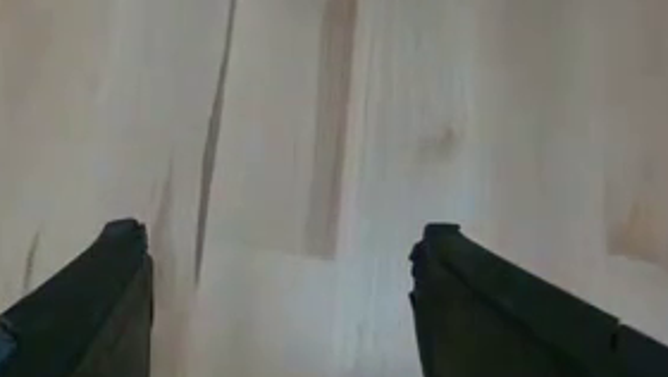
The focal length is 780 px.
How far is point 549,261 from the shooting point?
0.882 feet

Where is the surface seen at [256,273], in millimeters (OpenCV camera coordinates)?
(-26, 28, 257)

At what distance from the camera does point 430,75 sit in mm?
279

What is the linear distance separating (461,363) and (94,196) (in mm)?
189

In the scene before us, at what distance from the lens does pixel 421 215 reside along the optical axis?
0.267m

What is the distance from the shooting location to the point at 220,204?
0.260 meters

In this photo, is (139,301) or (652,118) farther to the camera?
(652,118)

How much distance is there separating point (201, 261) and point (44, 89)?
0.083 meters

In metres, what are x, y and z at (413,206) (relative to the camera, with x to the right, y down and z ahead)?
(0.025, 0.006, 0.268)

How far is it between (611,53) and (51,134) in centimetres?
20.0

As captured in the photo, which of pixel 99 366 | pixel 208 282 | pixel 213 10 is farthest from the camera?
pixel 213 10

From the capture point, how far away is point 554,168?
0.276 m

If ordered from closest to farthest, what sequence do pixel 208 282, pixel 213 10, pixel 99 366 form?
pixel 99 366 < pixel 208 282 < pixel 213 10

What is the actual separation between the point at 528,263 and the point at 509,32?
3.25 inches

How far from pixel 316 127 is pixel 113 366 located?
19.6 centimetres

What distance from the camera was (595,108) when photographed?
28.3cm

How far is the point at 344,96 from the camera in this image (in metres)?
0.274

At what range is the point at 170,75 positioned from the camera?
0.268 meters

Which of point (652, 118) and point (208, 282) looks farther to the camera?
point (652, 118)

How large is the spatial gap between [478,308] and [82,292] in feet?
0.139

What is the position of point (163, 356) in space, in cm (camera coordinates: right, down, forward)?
(-5.5, 5.4, 24.7)

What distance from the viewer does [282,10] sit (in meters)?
0.278

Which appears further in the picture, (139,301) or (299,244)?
(299,244)
